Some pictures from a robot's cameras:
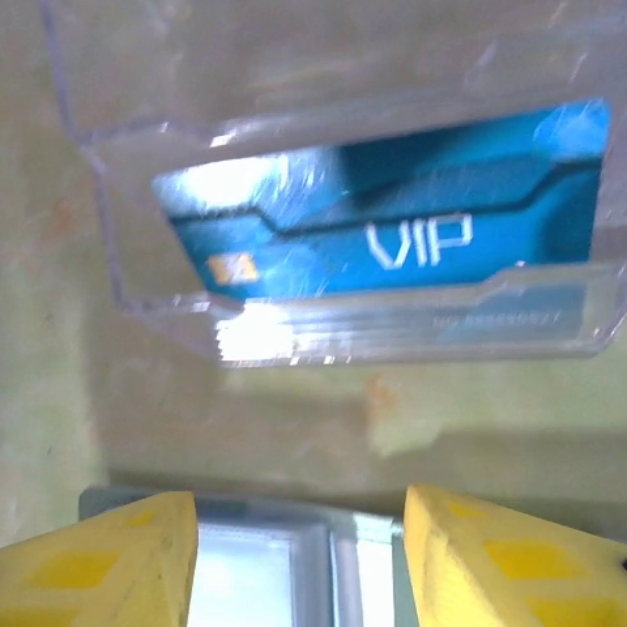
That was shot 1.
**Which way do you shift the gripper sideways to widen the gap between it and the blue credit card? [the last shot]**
Left

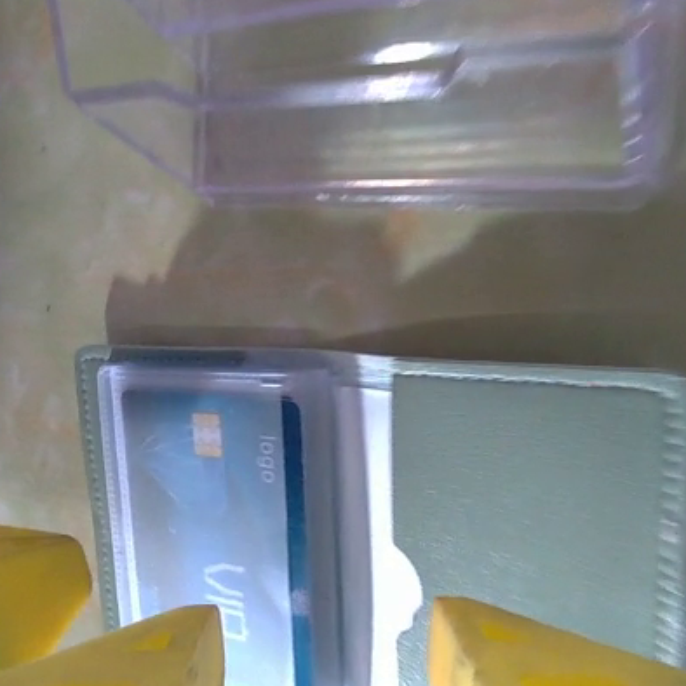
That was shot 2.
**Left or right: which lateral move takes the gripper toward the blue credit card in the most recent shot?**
Left

